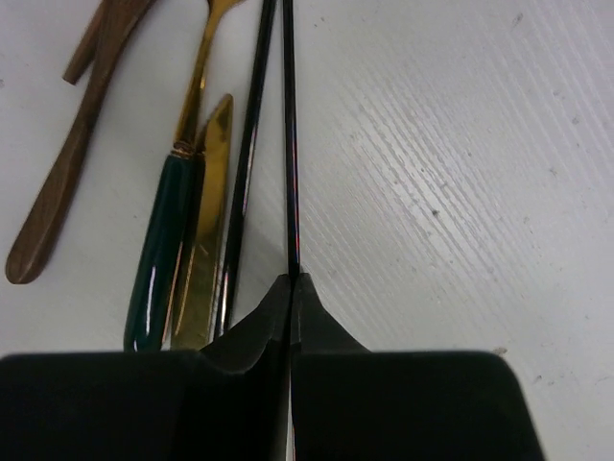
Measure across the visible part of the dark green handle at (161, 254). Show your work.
Actual size ≈ 1.2 cm
Opposite edges: (142, 251), (176, 257)
Size in the image = √((176 − 142)² + (257 − 251)²) = 35 px
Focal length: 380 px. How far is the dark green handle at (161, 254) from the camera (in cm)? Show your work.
Depth = focal length × actual size ÷ size in the image = 380 × 1.2 ÷ 35 = 13.0 cm
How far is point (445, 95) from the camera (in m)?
0.136
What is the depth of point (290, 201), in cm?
14.3
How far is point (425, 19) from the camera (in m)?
0.129
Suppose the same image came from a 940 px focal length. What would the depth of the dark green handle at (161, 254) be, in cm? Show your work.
Depth = focal length × actual size ÷ size in the image = 940 × 1.2 ÷ 35 = 32.2 cm
